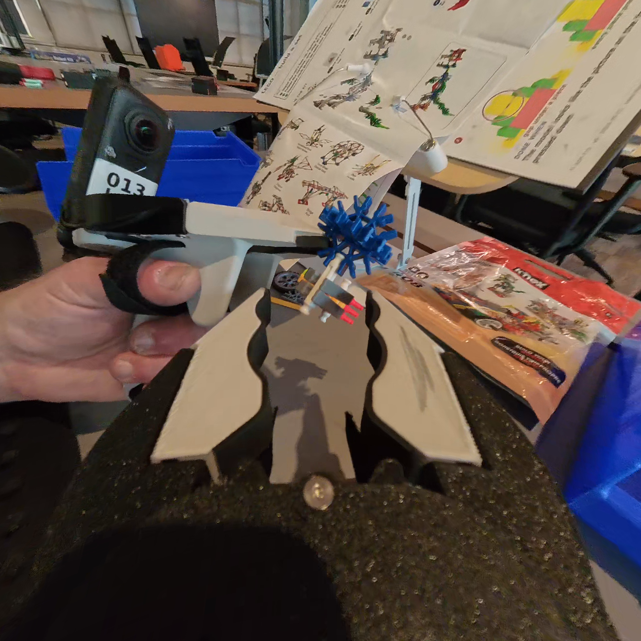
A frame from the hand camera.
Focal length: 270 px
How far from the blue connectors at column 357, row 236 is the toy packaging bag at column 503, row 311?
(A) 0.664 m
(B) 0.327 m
(B)
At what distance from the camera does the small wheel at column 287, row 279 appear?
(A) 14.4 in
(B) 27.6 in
(A)
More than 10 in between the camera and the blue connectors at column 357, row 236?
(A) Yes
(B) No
(B)
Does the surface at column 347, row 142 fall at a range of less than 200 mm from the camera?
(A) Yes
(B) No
(B)
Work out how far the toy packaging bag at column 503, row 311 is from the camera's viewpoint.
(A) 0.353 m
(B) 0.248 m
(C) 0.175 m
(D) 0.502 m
(A)
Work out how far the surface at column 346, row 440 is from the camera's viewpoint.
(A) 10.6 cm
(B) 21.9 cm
(B)
